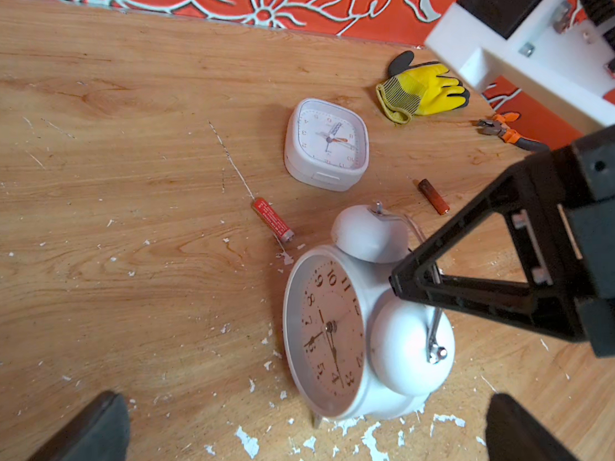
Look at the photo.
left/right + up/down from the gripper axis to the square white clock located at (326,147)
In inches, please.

0.5 inches to the right, 1.9 inches down

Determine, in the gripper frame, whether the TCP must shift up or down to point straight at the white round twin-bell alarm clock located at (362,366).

Down

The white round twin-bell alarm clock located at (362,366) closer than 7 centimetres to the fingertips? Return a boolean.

False

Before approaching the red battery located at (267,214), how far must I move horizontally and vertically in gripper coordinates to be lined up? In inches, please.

1.8 inches to the left, 3.2 inches down

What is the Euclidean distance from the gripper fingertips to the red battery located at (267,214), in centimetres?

26.6 centimetres

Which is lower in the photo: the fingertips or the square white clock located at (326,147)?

The fingertips

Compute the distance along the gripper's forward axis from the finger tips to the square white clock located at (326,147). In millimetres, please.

332 millimetres

